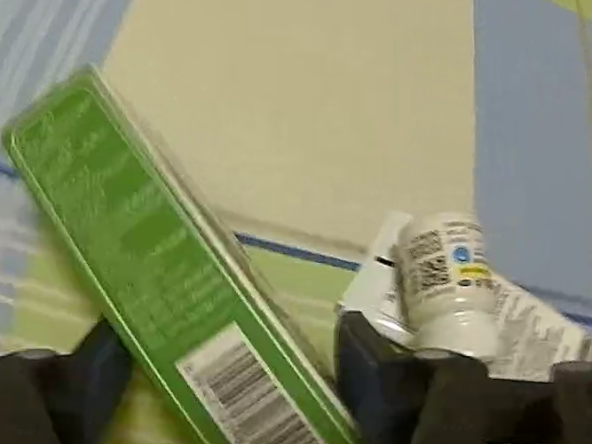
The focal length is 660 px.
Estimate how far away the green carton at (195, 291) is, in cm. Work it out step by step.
Actual size ≈ 3.3 cm
Edge pixels: (124, 340), (243, 259)
Size in the image = √((243 - 124)² + (340 - 259)²) = 144 px
Depth = focal length · actual size / size in the image = 660 · 3.3 / 144 = 15.1 cm
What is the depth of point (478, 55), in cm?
28.3
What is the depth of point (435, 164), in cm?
24.7
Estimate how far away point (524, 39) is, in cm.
29.8
